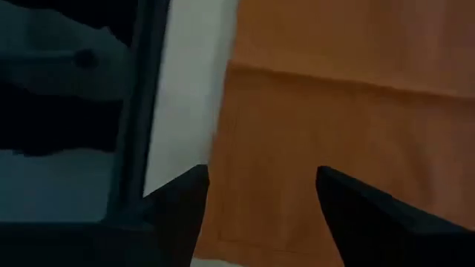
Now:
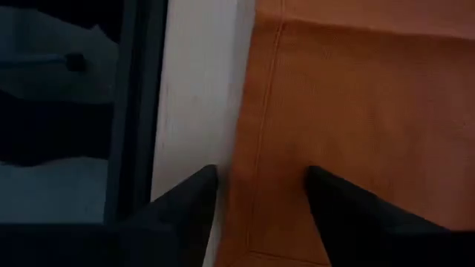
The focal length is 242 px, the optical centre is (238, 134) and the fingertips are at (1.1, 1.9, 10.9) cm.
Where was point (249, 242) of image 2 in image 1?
[220, 235]
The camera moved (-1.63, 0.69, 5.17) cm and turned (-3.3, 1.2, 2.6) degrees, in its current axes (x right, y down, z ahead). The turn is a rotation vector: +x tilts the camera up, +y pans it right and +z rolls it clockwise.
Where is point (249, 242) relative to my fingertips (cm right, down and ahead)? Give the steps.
Same point in image 1: (220, 235)
Lens distortion: small
Corrected for the turn = (220, 235) rotated by (3.3, -1.2, -2.6) degrees = (220, 220)
Disparity in x = 220 - 249 = -29 px
Pixels from centre = 220 - 238 = -18 px
Depth = (focal length * move right - pixels from centre * move ahead) / disparity = (242 * (-1.63) - (-18) * 5.17) / (-29) = (-394.46 - (-93.06)) / (-29) = -301.4 / (-29) = 10.4 cm
Right of the camera = (x - centre x) * depth / focal length = (249 - 238) * 10.4 / 242 = 0.5 cm
Down from the camera = (y - centre y) * depth / focal length = (242 - 134) * 10.4 / 242 = 4.6 cm
From the fingertips = (right, down, depth) - fingertips = (0.5, 4.6, 10.4) - (1.1, 1.9, 10.9) = (-0.6, 2.7, -0.5) cm
Would closing now pinch that exact spot? no
